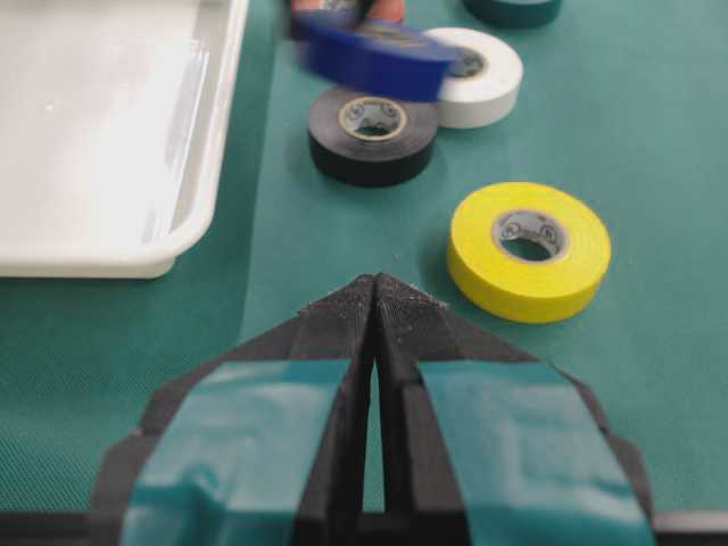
Need depth of the spot at pixel (x=66, y=192) from the camera.
roughly 37.9 cm

Of the spot at pixel (x=496, y=59) and the spot at pixel (x=135, y=183), is the latter farther from the camera? (Y/N)
N

Guess how far the spot at pixel (x=98, y=233) is from the lens.
roughly 36.0 cm

Tell me the distance from the viewpoint to the spot at pixel (x=623, y=180).
roughly 40.2 cm

Tell me if the spot at pixel (x=167, y=203) is nearer to the camera than 59 cm. (Y/N)
Y

Can you measure the spot at pixel (x=493, y=229) to the spot at pixel (x=135, y=183)?
roughly 18.8 cm

Give the 3D distance separating the spot at pixel (x=66, y=192) and the spot at pixel (x=623, y=180).
roughly 30.2 cm

How much distance separates the camera from the spot at pixel (x=493, y=229)?
roughly 35.2 cm

